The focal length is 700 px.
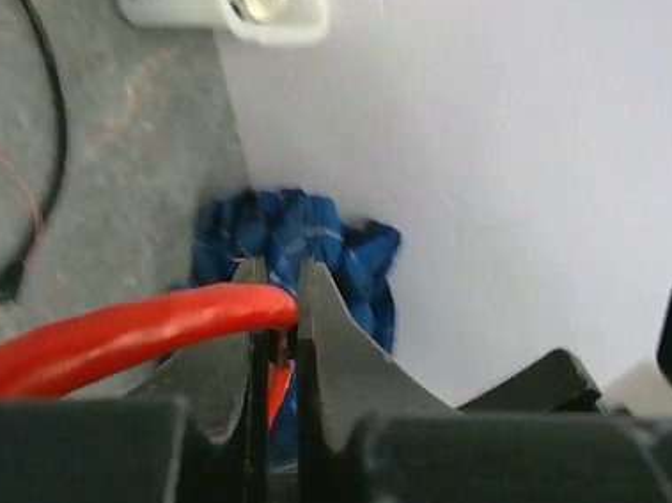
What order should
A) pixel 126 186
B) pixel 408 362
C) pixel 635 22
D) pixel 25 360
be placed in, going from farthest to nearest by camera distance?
1. pixel 408 362
2. pixel 635 22
3. pixel 126 186
4. pixel 25 360

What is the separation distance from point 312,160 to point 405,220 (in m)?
0.115

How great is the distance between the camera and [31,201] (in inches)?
16.00

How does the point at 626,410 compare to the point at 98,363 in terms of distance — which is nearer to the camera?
the point at 98,363

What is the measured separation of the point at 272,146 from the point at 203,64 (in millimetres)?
128

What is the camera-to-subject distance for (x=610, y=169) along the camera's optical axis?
2.180 ft

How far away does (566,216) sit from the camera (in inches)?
27.07

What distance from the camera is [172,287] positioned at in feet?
1.791

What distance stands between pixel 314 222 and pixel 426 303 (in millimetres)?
176

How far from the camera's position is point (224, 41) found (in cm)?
69.2

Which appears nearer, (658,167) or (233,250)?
(233,250)

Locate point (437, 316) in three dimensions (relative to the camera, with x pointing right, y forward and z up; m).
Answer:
(0.105, 0.750, -0.067)

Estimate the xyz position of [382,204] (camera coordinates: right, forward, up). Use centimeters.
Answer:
(4.7, 72.9, 5.0)

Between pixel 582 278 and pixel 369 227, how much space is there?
0.214 metres

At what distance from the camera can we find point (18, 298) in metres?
0.387

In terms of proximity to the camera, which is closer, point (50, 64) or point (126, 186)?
point (50, 64)

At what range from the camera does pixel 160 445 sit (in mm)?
35

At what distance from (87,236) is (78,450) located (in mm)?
449

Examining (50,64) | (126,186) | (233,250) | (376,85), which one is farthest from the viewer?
(376,85)

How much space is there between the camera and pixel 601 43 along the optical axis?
2.083ft

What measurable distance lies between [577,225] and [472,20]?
8.78 inches

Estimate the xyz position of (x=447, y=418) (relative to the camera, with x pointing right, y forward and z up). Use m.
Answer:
(0.005, 0.035, -0.008)

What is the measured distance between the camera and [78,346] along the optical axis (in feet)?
0.250
